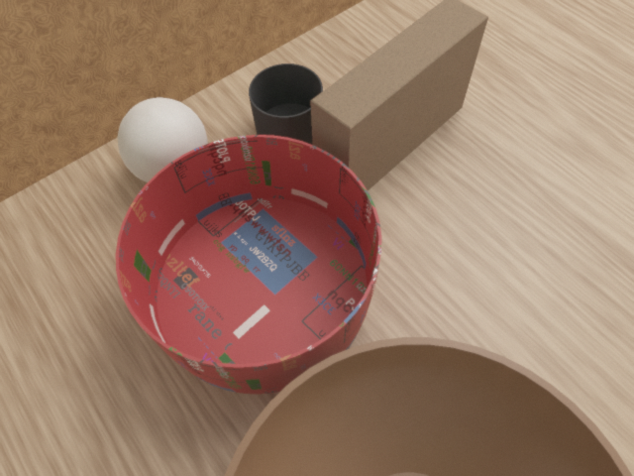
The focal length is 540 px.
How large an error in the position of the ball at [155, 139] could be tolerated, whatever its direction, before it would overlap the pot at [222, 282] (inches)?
roughly 0.8 inches
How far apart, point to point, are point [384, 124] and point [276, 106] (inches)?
roughly 5.2 inches
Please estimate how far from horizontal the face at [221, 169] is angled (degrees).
roughly 88°
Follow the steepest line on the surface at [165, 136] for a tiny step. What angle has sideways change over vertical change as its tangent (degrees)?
roughly 53°
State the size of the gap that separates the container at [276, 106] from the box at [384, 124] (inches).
roughly 1.0 inches
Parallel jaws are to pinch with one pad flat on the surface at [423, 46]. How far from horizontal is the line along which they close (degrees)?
roughly 90°
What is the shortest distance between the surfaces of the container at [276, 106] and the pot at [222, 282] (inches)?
roughly 1.6 inches
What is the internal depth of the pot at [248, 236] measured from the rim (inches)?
roughly 2.7 inches
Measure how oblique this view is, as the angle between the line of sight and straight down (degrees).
roughly 30°
